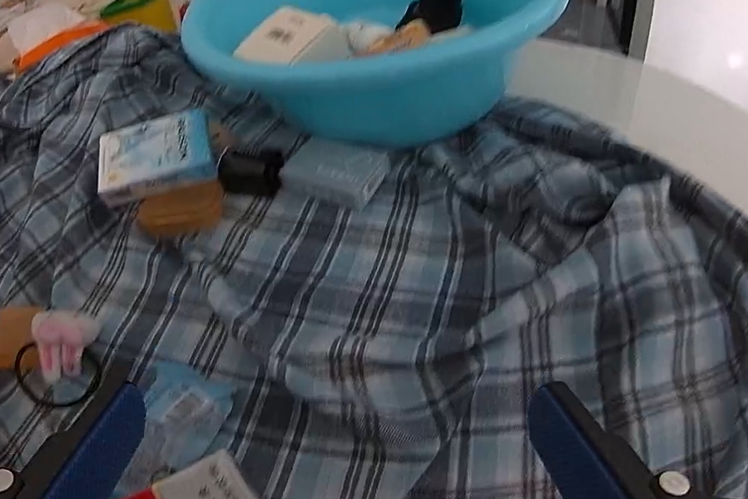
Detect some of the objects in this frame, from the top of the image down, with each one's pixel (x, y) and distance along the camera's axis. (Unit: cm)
white box: [291, 35], 29.0 cm
blue and white box: [137, 161], 30.6 cm
black cylindrical object: [255, 174], 31.7 cm
pink bunny hair tie: [61, 338], 23.0 cm

